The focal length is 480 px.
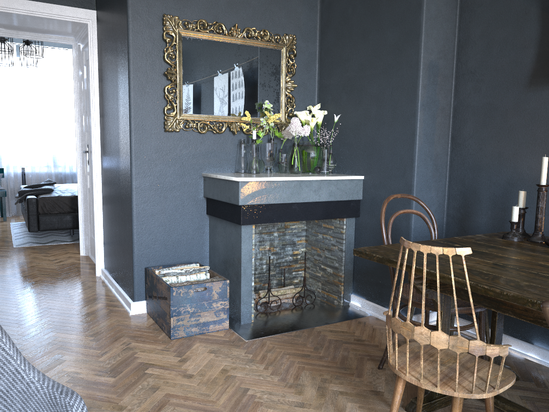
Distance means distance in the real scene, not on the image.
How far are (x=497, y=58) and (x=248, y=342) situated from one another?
87.7 inches

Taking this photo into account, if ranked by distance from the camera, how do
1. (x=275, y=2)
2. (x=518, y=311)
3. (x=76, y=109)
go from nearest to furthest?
1. (x=518, y=311)
2. (x=275, y=2)
3. (x=76, y=109)

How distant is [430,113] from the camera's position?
2.99m

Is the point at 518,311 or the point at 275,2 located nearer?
the point at 518,311

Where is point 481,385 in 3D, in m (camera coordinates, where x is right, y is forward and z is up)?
(0.69, 1.58, -0.57)

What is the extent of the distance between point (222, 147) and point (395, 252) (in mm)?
1879

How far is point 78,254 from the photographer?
512cm

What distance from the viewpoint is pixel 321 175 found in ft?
11.0

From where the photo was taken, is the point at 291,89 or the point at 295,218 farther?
the point at 291,89

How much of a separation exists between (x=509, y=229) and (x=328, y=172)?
1.27 m

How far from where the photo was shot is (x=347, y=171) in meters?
3.57

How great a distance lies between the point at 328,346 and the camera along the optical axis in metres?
2.81

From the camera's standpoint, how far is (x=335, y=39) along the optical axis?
11.9 feet

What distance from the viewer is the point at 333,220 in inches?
141

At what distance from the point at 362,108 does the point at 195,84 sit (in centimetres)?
119

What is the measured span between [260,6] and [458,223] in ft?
6.90

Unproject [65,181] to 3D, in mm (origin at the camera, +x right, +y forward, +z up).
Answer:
(-3602, 8178, 550)

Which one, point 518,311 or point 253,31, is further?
point 253,31

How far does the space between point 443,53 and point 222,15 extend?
154 centimetres

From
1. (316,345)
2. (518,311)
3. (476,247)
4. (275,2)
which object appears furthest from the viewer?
(275,2)

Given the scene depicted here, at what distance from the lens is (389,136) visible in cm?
317

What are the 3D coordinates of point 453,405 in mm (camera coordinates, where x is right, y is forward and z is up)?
(586, 1558, -630)

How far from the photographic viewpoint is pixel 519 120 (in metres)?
2.69
